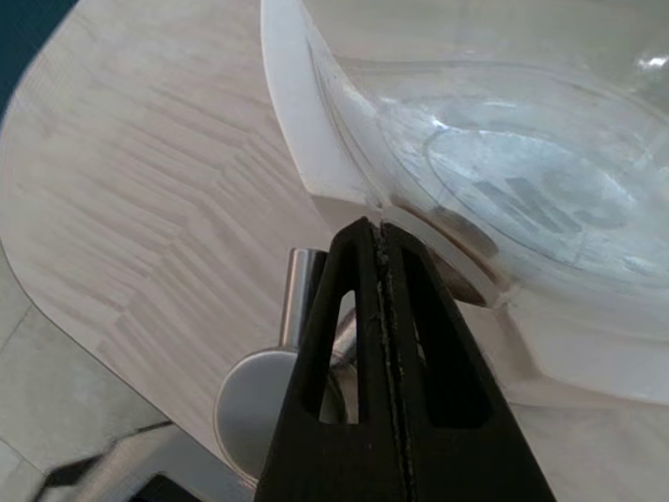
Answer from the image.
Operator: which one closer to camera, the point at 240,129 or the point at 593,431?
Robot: the point at 593,431
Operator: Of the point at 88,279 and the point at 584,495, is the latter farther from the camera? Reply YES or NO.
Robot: NO
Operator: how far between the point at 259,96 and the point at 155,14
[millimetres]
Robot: 116 millimeters
